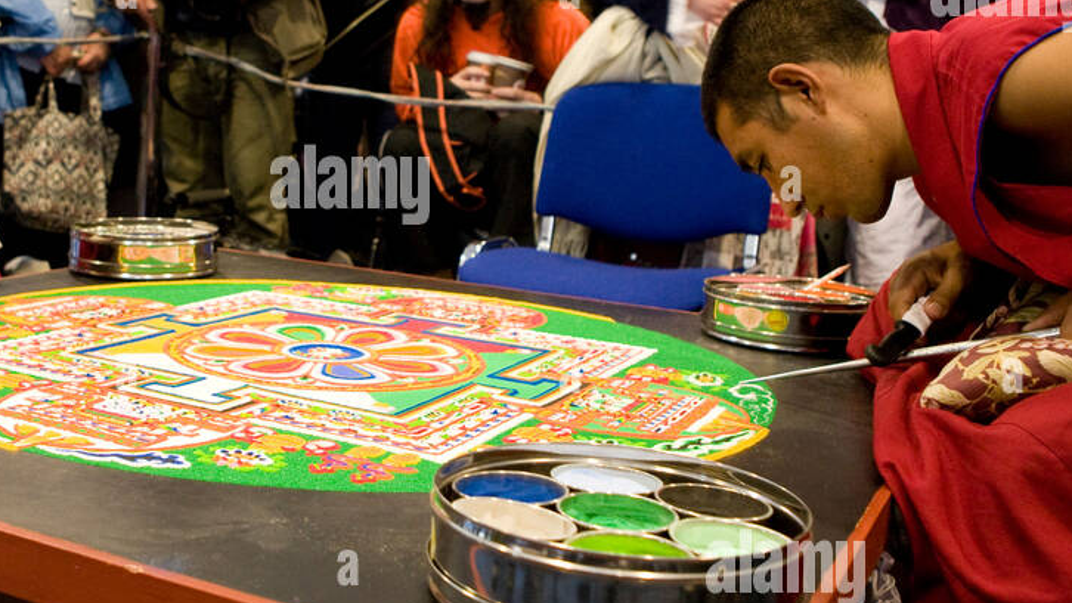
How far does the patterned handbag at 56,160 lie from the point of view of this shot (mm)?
About 3849 millimetres.
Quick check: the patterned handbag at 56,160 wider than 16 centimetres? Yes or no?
Yes.
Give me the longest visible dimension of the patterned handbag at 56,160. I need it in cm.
37.9 centimetres, roughly.
